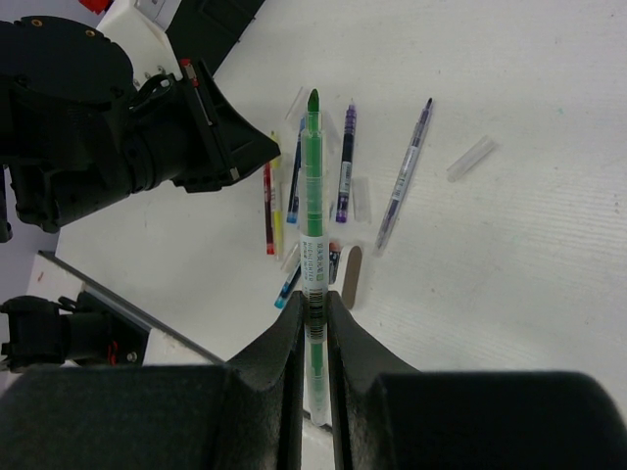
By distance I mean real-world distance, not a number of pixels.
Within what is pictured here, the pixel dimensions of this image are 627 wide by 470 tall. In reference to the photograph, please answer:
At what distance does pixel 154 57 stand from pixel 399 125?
0.21 meters

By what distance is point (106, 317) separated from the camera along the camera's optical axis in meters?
0.55

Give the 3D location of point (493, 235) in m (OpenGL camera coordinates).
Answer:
(0.132, 0.004, -0.295)

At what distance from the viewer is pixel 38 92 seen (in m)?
0.18

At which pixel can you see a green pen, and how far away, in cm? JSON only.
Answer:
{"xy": [313, 196], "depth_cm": 12.1}

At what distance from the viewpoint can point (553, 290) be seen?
270mm

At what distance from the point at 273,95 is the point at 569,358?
379mm

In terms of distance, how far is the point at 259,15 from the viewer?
18.45 inches

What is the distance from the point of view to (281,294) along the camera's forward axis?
1.294 ft

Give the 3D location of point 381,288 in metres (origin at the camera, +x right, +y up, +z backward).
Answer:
(0.053, -0.042, -0.342)

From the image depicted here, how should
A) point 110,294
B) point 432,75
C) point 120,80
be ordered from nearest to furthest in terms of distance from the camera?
point 120,80
point 432,75
point 110,294

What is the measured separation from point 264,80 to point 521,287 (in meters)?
0.35

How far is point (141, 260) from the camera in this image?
549 mm

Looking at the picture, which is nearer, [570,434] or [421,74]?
[570,434]

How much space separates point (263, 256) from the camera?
423mm

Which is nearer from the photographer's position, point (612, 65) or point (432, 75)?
point (612, 65)

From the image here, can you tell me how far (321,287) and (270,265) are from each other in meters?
0.28

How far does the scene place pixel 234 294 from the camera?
1.444 feet
